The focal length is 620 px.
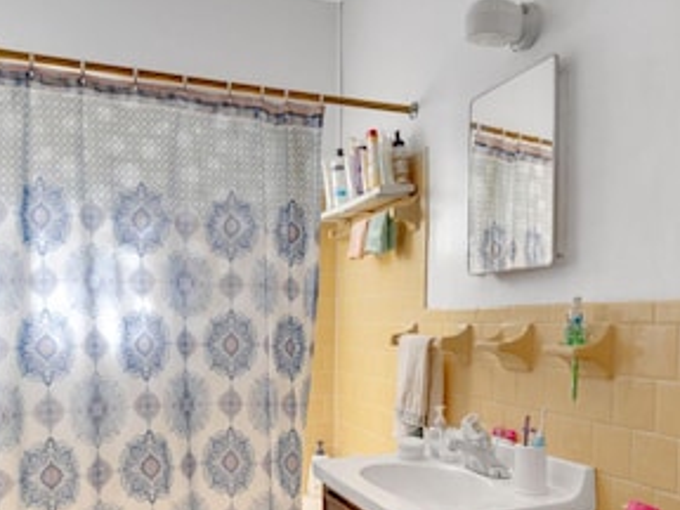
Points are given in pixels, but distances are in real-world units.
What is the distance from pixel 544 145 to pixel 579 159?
118 mm

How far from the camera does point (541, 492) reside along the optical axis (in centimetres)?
149

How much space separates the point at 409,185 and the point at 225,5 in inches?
55.9

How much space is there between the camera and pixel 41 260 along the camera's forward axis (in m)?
1.90

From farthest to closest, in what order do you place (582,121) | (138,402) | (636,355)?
(138,402) > (582,121) > (636,355)

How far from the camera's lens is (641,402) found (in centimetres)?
135

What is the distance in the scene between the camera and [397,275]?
8.29 feet

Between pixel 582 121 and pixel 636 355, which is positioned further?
pixel 582 121

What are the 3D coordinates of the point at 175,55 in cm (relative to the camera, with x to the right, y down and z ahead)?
(-75, -90, 302)

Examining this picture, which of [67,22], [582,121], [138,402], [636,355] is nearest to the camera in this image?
[636,355]

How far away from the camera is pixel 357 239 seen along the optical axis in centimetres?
267

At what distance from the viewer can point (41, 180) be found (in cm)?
193

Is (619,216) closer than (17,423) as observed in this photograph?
Yes

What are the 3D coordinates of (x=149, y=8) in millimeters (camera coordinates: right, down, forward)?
(-851, -1091, 2993)

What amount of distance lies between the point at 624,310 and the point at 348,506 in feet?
2.91

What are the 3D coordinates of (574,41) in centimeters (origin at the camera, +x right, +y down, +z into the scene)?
(62, -55, 168)

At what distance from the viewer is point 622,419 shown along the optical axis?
4.59ft

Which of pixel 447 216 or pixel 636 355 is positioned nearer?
pixel 636 355

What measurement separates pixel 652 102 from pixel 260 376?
4.55 feet

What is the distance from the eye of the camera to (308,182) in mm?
2160

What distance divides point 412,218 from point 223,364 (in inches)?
36.5

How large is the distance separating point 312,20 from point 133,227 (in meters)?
1.72

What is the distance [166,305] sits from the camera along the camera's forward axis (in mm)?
1988
